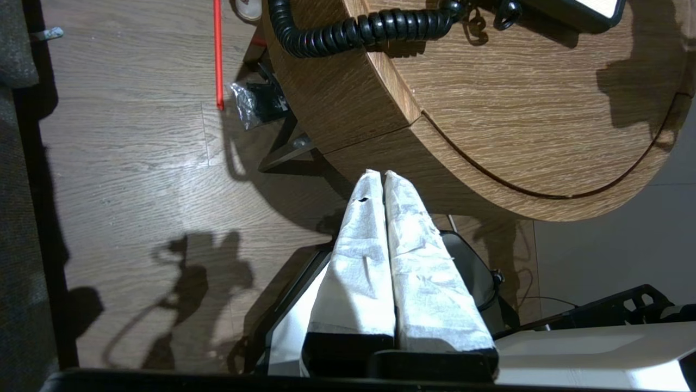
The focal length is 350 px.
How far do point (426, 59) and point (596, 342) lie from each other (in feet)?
0.979

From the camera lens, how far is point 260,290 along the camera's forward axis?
0.777 metres

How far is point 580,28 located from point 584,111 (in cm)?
6.4

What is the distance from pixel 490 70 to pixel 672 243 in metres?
0.867

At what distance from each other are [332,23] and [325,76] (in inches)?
1.74

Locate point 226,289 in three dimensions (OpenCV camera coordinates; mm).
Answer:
(-257, 190, 748)

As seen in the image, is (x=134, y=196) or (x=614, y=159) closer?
(x=614, y=159)

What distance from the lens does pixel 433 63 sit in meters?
0.232

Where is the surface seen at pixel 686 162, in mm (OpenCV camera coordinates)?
(729, -81, 752)

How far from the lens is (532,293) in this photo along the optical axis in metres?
1.111

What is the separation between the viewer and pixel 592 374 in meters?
0.251

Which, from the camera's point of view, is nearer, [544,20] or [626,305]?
[544,20]

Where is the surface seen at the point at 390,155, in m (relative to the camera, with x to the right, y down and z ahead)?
(0.031, -0.033, 0.258)

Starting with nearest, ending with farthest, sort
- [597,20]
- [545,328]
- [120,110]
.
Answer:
1. [597,20]
2. [545,328]
3. [120,110]

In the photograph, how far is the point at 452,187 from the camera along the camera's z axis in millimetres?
243

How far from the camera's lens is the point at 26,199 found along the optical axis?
0.511 metres

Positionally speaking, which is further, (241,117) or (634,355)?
(241,117)

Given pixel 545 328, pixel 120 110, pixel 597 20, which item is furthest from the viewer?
pixel 120 110

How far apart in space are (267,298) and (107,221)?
349 mm

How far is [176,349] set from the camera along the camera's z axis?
707 mm

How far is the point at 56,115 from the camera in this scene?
24.71 inches

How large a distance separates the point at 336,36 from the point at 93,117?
2.144 feet

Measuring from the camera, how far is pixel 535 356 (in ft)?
1.082
